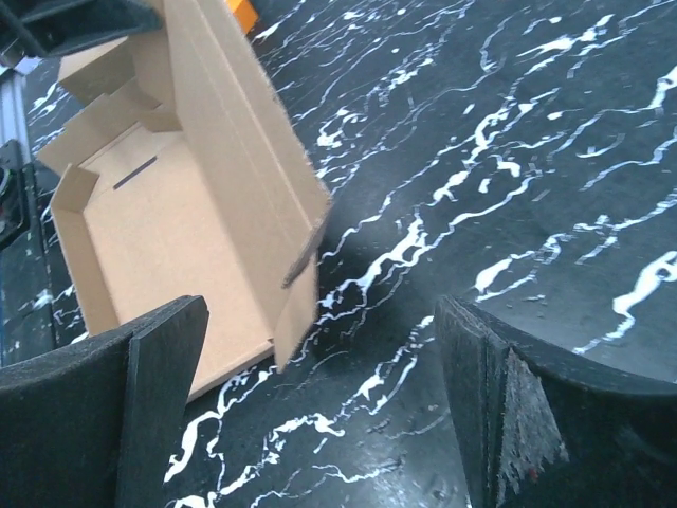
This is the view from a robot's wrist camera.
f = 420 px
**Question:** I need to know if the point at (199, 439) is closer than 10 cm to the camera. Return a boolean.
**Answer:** False

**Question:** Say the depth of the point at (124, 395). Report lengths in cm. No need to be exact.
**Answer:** 9 cm.

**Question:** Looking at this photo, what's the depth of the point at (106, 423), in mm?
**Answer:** 83 mm.

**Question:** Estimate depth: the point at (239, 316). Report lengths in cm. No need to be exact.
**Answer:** 30 cm.

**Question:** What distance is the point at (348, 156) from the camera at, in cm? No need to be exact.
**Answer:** 34 cm.

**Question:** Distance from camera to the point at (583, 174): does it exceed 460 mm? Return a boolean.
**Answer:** False

